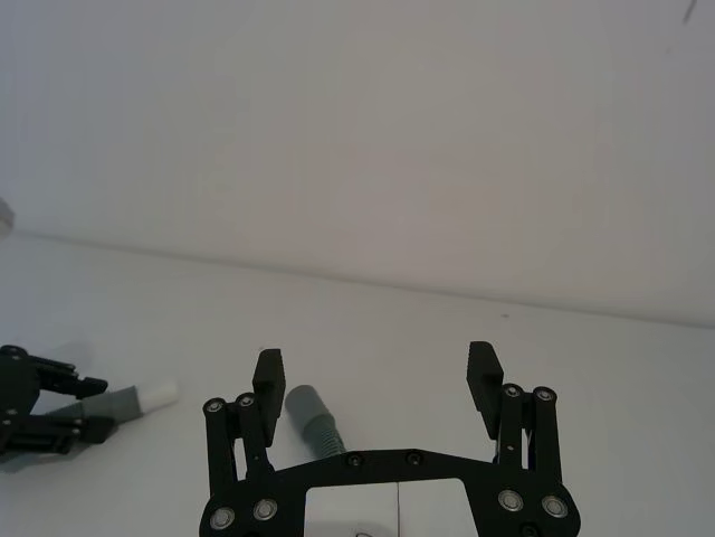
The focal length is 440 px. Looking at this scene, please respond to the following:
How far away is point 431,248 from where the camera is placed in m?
0.548

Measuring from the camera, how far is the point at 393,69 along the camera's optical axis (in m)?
0.448

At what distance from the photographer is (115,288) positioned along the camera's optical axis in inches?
20.59

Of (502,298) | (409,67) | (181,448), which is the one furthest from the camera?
(502,298)

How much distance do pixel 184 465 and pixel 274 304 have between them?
20.9 centimetres

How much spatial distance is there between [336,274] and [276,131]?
0.651 ft

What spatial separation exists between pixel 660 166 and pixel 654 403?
24.0cm

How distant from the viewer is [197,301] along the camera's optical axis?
1.667 ft

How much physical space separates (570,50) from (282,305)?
39.4 centimetres

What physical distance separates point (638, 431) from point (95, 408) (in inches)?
18.22

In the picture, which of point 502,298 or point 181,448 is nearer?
point 181,448

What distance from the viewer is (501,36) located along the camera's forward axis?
1.364 ft

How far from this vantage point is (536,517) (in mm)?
101

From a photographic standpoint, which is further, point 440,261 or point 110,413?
point 440,261

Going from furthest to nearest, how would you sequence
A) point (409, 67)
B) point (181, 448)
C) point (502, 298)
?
point (502, 298), point (409, 67), point (181, 448)

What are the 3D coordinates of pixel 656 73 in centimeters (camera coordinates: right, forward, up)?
(28.0, 41.0, 18.4)

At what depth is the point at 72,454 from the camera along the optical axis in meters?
0.341

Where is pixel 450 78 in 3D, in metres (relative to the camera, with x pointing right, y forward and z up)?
(0.092, 0.442, 0.192)

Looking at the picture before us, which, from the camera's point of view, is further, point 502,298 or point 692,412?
point 502,298

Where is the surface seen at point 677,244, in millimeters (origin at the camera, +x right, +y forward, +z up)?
(360, 493, 27)

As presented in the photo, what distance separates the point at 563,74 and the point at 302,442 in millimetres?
416

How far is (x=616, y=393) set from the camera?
41.9 centimetres

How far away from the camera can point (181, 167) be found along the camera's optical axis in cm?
55.0
